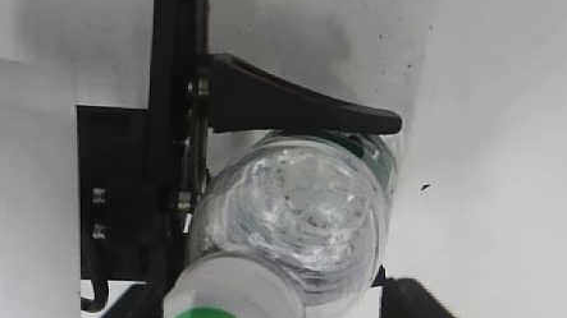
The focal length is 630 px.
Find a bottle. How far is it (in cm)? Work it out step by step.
Position in the image: (291, 224)
Endpoints: (189, 240), (359, 296)
Size in pixels = √((359 - 189)² + (296 - 240)²) = 179 px
Actual size ≈ 5.6 cm
Distance from the camera = focal length · actual size / size in pixels = 630 · 5.6 / 179 = 19.7 cm
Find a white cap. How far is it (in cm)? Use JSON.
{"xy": [233, 314], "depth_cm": 12.5}
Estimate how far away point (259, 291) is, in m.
0.130
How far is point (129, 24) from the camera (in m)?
0.290
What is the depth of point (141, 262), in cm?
21.4
